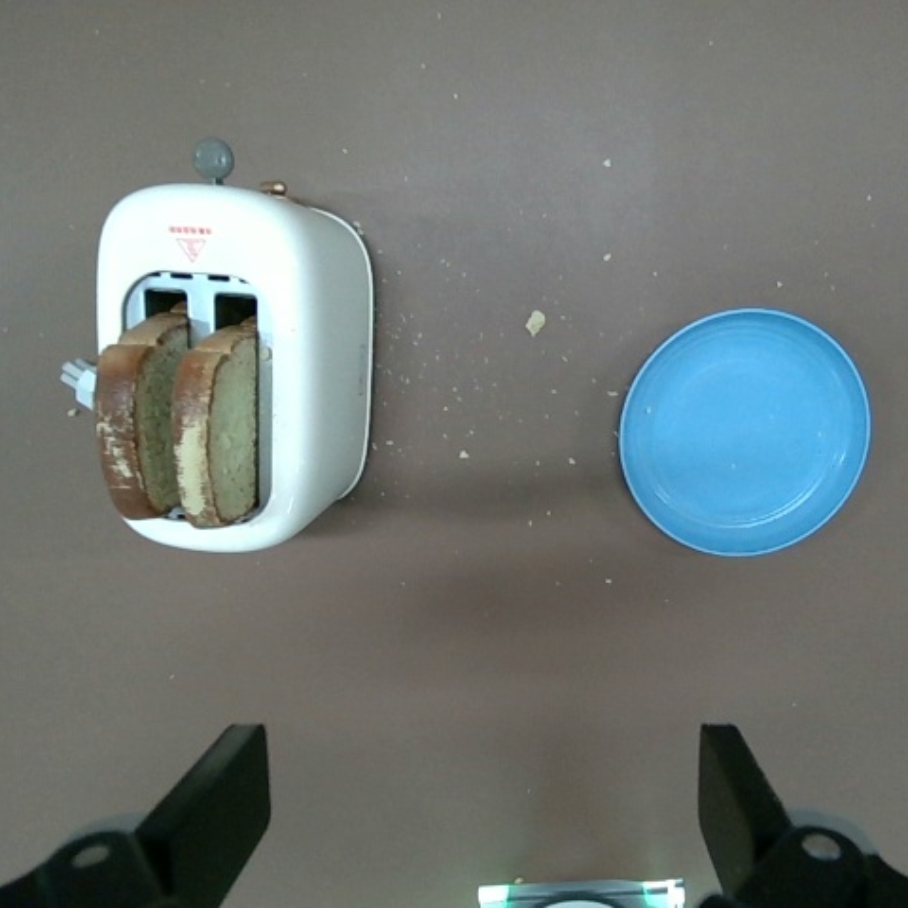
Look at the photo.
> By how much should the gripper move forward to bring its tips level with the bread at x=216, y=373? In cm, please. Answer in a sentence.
The axial distance from the jaws to the bread at x=216, y=373 is 22.0cm.
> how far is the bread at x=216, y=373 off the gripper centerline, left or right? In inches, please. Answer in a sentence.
The left-right offset of the bread at x=216, y=373 with respect to the end effector is 6.0in left.
